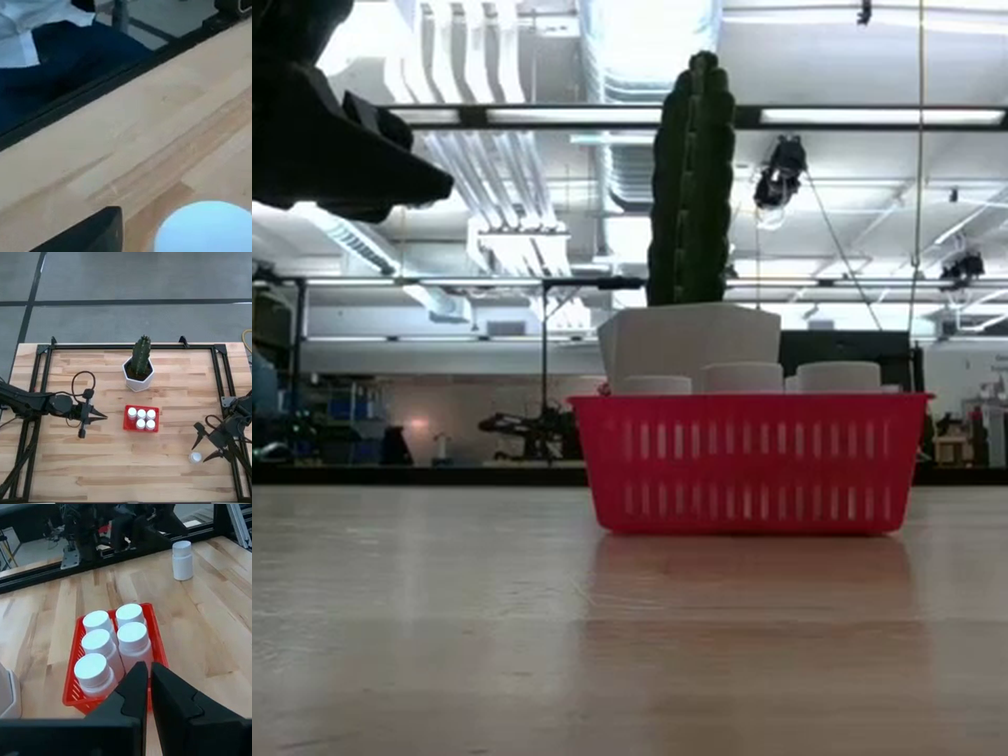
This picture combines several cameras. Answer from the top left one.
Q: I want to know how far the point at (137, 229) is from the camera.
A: 201 mm
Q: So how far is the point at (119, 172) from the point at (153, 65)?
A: 120 mm
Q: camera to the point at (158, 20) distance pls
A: 2221 mm
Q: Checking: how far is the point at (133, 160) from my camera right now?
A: 240 mm
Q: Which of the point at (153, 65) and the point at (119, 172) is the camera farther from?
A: the point at (153, 65)
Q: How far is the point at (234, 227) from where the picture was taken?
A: 113 mm
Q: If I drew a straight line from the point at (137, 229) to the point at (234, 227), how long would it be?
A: 95 mm
